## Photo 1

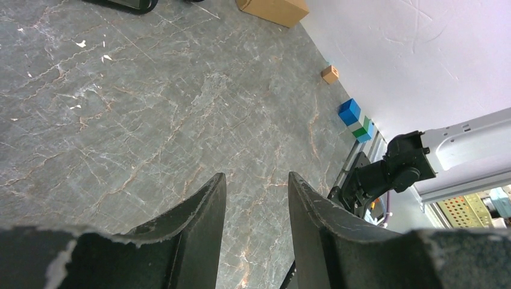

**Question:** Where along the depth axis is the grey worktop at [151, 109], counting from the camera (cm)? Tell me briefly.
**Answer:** Maybe 29.3 cm.

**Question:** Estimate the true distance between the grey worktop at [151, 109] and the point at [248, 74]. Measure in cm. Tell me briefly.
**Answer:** Straight line: 20.5 cm.

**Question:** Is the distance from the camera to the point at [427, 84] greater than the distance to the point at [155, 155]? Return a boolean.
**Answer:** true

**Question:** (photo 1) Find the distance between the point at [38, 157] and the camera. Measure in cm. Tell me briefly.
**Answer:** Looks like 20.6 cm.

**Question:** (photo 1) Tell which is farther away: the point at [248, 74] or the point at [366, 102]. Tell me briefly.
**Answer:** the point at [366, 102]

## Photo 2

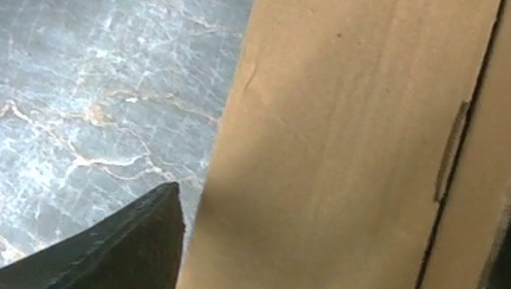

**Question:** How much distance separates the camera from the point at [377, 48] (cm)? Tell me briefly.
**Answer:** 12.7 cm from the camera.

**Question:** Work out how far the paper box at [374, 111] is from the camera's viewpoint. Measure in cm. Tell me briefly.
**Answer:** The camera is 12.8 cm from the paper box at [374, 111].

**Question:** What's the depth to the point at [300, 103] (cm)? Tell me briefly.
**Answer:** Depth: 13.7 cm.

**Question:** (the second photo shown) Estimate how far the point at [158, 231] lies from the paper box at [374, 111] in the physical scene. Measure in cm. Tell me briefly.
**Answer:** I get 5.3 cm.

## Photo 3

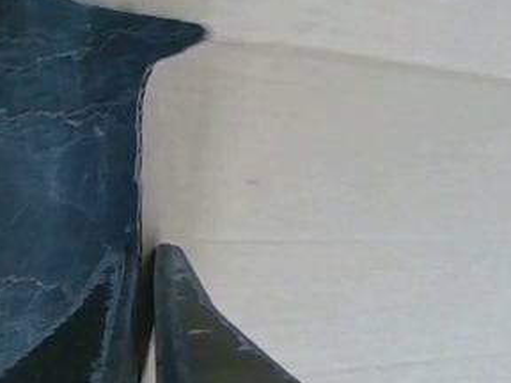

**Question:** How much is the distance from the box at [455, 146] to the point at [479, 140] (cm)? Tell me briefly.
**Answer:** Just about 0.9 cm.

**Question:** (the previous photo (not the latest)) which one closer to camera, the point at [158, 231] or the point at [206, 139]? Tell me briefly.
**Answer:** Closer: the point at [158, 231]

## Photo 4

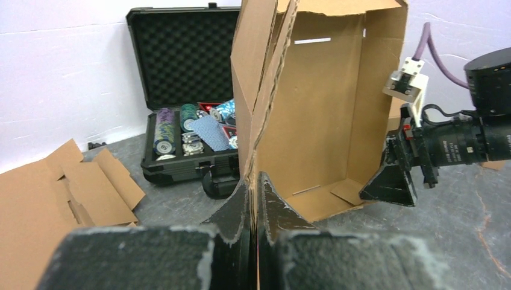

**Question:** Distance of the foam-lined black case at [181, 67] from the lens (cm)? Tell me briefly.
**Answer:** I'd say 56.4 cm.

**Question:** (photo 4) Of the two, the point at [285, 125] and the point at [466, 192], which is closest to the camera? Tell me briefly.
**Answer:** Pretty sure it's the point at [285, 125].

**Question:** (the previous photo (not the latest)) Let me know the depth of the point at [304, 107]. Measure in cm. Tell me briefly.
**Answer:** The camera is 19.9 cm from the point at [304, 107].

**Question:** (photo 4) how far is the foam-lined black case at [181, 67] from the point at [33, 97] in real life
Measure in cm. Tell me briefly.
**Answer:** approx 27.8 cm

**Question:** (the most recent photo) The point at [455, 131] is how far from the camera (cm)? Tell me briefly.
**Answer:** It's about 30.2 cm away.

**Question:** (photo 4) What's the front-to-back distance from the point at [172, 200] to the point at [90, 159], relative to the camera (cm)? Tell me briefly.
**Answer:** Close to 8.2 cm.

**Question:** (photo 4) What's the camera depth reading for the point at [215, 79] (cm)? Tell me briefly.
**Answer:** Roughly 60.1 cm from the viewpoint.

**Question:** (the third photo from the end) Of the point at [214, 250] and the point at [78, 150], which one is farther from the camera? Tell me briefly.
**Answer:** The point at [78, 150] is farther.

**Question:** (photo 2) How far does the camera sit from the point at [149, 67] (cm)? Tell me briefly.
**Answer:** Its depth is about 33.9 cm.

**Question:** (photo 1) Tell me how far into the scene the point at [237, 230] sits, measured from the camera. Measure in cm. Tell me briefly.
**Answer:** The camera is 30.4 cm from the point at [237, 230].

